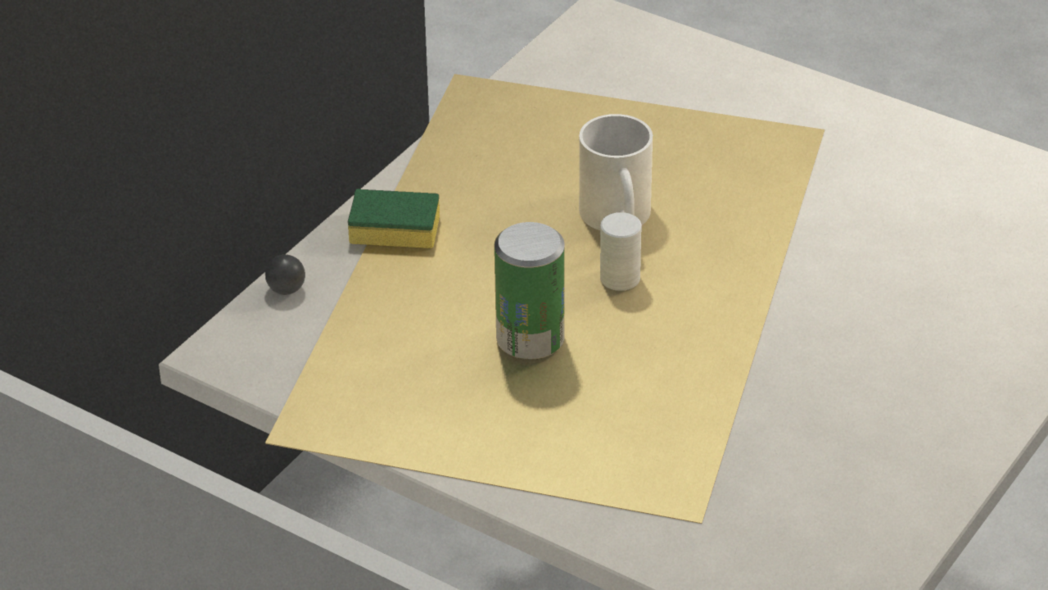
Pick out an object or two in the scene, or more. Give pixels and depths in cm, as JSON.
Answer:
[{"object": "can", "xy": [530, 290], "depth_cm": 241.2}, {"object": "mug", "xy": [615, 168], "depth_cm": 256.9}]

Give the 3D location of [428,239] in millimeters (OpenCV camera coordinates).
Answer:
(-96, -56, 2595)

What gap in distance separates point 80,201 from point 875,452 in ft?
2.892

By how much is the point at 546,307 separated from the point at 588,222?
0.221 metres

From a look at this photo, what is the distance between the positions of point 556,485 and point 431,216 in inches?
14.96

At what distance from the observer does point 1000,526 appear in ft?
10.386

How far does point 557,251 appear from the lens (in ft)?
7.892

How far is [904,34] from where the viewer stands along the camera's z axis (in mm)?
3991

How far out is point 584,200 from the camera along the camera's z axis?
8.585 feet

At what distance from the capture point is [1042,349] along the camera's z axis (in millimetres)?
2478

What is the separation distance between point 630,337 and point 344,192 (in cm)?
74.1

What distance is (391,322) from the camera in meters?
2.517

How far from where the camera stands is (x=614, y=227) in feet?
8.256

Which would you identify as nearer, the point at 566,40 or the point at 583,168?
the point at 583,168

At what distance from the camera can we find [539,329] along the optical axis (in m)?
2.444

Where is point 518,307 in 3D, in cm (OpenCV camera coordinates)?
(-0.5, 1.2, 242.7)

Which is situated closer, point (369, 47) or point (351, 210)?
point (351, 210)
